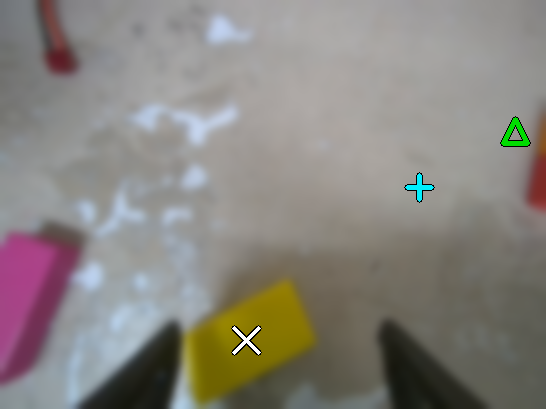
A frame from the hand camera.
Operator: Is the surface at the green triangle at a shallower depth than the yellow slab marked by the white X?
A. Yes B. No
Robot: B
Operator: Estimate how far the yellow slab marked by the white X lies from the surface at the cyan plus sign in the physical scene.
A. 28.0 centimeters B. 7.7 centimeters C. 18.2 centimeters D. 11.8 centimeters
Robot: D
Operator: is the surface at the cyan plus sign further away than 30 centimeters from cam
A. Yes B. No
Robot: B
